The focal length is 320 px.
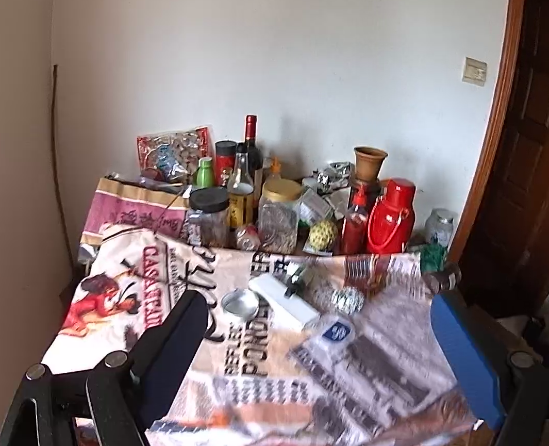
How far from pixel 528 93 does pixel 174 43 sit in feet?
5.906

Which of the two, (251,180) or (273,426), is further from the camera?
(251,180)

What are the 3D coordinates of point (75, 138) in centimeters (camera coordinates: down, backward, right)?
(-27.1, -90.3, -69.3)

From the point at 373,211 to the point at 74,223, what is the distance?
3.503ft

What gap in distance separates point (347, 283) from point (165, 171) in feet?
2.024

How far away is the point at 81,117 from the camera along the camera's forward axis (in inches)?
34.26

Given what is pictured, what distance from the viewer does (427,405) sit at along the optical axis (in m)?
0.391

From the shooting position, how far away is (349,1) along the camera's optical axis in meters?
0.708

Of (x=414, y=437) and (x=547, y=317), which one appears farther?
(x=547, y=317)

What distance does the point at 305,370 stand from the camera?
46.6 centimetres

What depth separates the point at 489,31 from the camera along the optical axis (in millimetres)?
695

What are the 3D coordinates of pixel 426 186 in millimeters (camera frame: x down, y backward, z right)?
(-124, -996, 517)

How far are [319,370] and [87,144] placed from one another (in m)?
0.970

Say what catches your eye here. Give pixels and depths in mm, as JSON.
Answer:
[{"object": "blue label", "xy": [334, 334], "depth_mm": 527}, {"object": "red thermos", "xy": [391, 218], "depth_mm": 664}, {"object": "crumpled foil ball", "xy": [347, 300], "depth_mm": 565}, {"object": "printed cloth", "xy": [345, 373], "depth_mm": 460}, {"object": "white box", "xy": [285, 306], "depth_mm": 572}, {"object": "round tin lid", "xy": [239, 304], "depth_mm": 592}]

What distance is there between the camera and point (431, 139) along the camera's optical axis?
35.81 inches

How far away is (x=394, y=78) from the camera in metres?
0.817

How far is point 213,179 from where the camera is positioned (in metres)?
0.833
